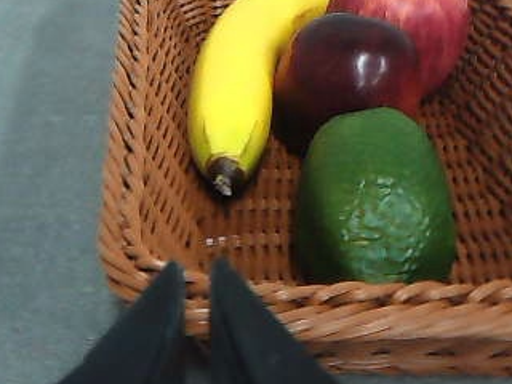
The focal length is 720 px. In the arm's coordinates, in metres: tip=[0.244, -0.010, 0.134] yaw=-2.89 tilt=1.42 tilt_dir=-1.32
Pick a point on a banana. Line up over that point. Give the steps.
Banana: at (242, 74)
Where the gripper would land: below the image
Error right in the image ≈ 0.020 m
Error up in the image ≈ 0.194 m
Image right, in the arm's axes = (cos(yaw), sin(yaw)) = (cos(-2.89), sin(-2.89)) = (-0.969, -0.249)
Image up, in the arm's axes = (-sin(yaw), cos(yaw)) = (0.249, -0.969)
Move = error right * image right + error up * image up = 0.020 * (-0.969, -0.249) + 0.194 * (0.249, -0.969) = (0.029, -0.193) m
Target = tip + move = (0.244, -0.010) + (0.029, -0.193) = (0.273, -0.203) m
Distance to move = sqrt(0.029^2 + (-0.193)^2) = 0.195 m
Lined up before the move (within 0.02 m)? 0.195 >= 0.02, so no
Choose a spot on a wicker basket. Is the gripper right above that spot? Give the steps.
Wicker basket: at (152, 205)
Where the gripper would land: below the image
Error right in the image ≈ -0.015 m
Error up in the image ≈ 0.100 m
Image right, in the arm's axes = (cos(yaw), sin(yaw)) = (cos(-2.89), sin(-2.89)) = (-0.969, -0.249)
Image up, in the arm's axes = (-sin(yaw), cos(yaw)) = (0.249, -0.969)
Move = error right * image right + error up * image up = -0.015 * (-0.969, -0.249) + 0.100 * (0.249, -0.969) = (0.039, -0.093) m
Target = tip + move = (0.244, -0.010) + (0.039, -0.093) = (0.283, -0.103) m
Distance to move = sqrt(0.039^2 + (-0.093)^2) = 0.101 m
Lined up (within 0.02 m)? 0.101 >= 0.02, so no
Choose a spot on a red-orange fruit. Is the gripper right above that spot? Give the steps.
Red-orange fruit: at (412, 0)
Where the gripper would land: below the image
Error right in the image ≈ 0.099 m
Error up in the image ≈ 0.224 m
Image right, in the arm's axes = (cos(yaw), sin(yaw)) = (cos(-2.89), sin(-2.89)) = (-0.969, -0.249)
Image up, in the arm's axes = (-sin(yaw), cos(yaw)) = (0.249, -0.969)
Move = error right * image right + error up * image up = 0.099 * (-0.969, -0.249) + 0.224 * (0.249, -0.969) = (-0.040, -0.242) m
Target = tip + move = (0.244, -0.010) + (-0.040, -0.242) = (0.204, -0.252) m
Distance to move = sqrt((-0.040)^2 + (-0.242)^2) = 0.245 m
Lined up (within 0.02 m)? 0.245 >= 0.02, so no
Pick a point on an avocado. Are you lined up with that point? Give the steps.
Avocado: at (376, 197)
Where the gripper would land: below the image
Error right in the image ≈ 0.058 m
Error up in the image ≈ 0.099 m
Image right, in the arm's axes = (cos(yaw), sin(yaw)) = (cos(-2.89), sin(-2.89)) = (-0.969, -0.249)
Image up, in the arm's axes = (-sin(yaw), cos(yaw)) = (0.249, -0.969)
Move = error right * image right + error up * image up = 0.058 * (-0.969, -0.249) + 0.099 * (0.249, -0.969) = (-0.032, -0.110) m
Target = tip + move = (0.244, -0.010) + (-0.032, -0.110) = (0.212, -0.120) m
Distance to move = sqrt((-0.032)^2 + (-0.110)^2) = 0.115 m
Lined up (within 0.02 m)? 0.115 >= 0.02, so no
